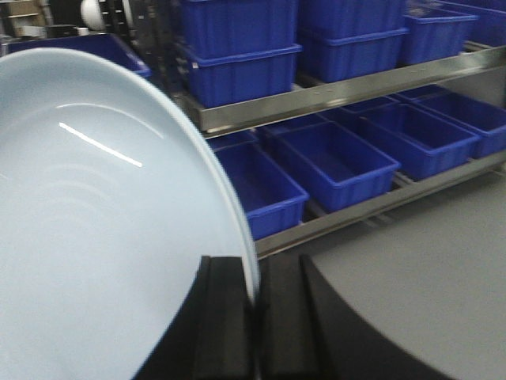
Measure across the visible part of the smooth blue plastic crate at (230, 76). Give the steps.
Physical span ≈ 34.8 cm
Edges: (188, 79), (294, 73)
Span in pixels = sqrt((294 - 188)^2 + (79 - 73)^2) = 106 px
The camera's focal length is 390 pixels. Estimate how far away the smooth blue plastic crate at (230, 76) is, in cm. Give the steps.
Distance from the camera = focal length * physical span / span in pixels = 390 * 34.8 / 106 = 128.0 cm
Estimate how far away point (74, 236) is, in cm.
16.3
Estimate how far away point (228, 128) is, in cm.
127.2
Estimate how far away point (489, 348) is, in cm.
129.0
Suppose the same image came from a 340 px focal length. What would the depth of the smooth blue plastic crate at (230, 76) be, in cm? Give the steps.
Distance from the camera = focal length * physical span / span in pixels = 340 * 34.8 / 106 = 111.6 cm
